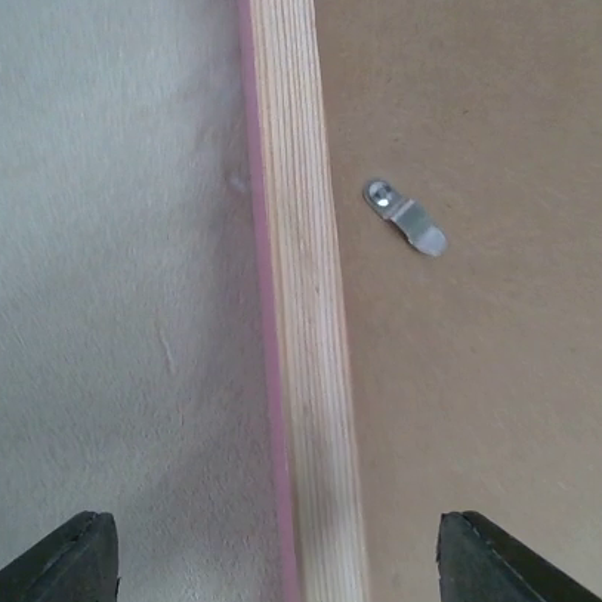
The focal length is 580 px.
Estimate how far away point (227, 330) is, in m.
0.133
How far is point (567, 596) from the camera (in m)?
0.064
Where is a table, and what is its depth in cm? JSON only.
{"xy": [17, 281], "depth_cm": 12.7}
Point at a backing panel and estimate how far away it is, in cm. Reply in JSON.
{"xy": [564, 400], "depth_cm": 14.2}
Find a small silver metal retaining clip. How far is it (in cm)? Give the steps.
Position in the image: (406, 219)
Edge pixels: (369, 182), (442, 251)
Apparent size = √((442 − 369)² + (251 − 182)²) = 100 px
True size ≈ 2.5 cm
Distance from the camera = focal length × true size / apparent size = 580 × 2.5 / 100 = 14.5 cm
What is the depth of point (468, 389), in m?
0.139
